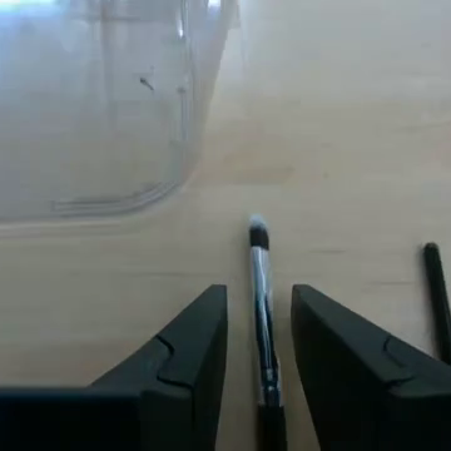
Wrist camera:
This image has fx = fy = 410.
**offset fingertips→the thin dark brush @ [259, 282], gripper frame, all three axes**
Left: 0.1 centimetres, up: 0.5 centimetres, forward: 0.1 centimetres

